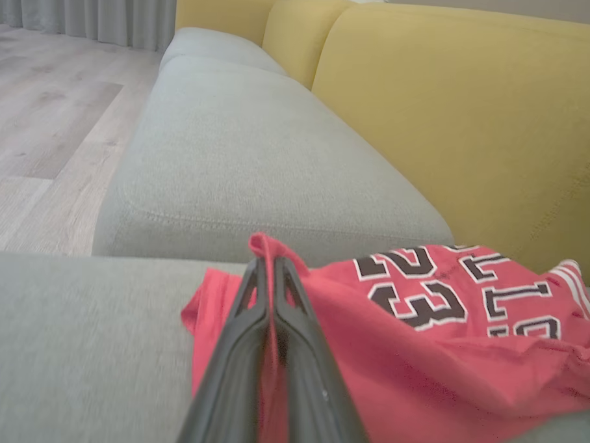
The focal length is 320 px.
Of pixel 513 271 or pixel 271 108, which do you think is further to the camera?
pixel 271 108

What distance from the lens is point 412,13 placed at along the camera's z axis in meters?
0.88

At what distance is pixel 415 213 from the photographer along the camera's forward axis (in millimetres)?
534

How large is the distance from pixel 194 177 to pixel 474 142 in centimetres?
50.1

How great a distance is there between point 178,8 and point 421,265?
2657 millimetres

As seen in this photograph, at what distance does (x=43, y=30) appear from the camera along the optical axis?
267.7 centimetres

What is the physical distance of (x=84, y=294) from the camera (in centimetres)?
21.0

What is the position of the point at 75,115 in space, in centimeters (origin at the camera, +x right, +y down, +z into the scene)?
(-97.8, -47.7, 135.0)

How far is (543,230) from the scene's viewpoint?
504 mm

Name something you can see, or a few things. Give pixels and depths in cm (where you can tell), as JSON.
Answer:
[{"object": "grey sofa seat", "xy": [15, 330], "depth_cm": 17.2}, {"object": "yellow backrest", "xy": [502, 121], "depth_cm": 55.8}, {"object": "garment", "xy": [437, 355]}]

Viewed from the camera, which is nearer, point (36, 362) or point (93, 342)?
point (36, 362)

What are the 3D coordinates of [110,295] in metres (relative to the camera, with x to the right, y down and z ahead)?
(-0.133, 0.053, 0.215)

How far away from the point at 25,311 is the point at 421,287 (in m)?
0.29

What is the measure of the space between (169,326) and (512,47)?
0.70m

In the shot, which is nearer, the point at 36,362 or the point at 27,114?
the point at 36,362

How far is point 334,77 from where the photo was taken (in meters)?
1.18

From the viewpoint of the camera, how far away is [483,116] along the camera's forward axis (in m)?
0.59

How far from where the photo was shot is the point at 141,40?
2.96 metres
